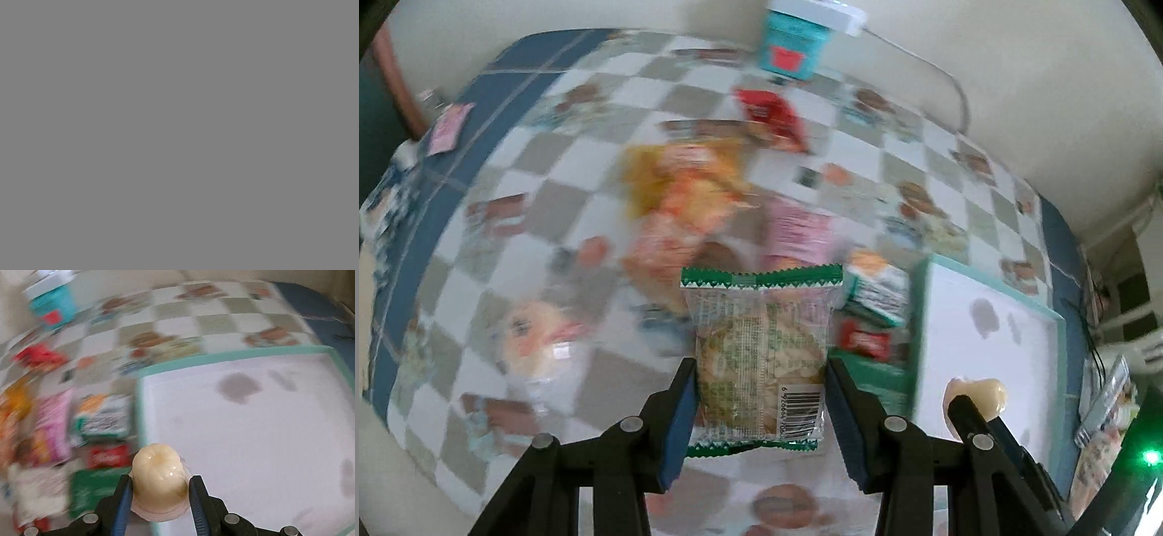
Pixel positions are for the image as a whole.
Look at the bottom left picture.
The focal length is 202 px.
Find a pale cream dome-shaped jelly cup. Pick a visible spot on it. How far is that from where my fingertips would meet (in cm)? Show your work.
Where the fingertips would meet: at (160, 482), depth ~ 12.9 cm
Pale cream dome-shaped jelly cup: at (159, 477), depth ~ 9.7 cm
Ahead = object depth - fingertip depth = 9.7 - 12.9 = -3.2 cm
Right of the fingertips ~ -0.1 cm
Down from the fingertips ~ -1.2 cm
Distance = sqrt(ahead**2 + right**2 + down**2) = sqrt((-3.2)**2 + (-0.1)**2 + (-1.2)**2) = 3.4 cm
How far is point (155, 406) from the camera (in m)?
0.228
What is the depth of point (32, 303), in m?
0.305
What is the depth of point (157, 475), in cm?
9.7
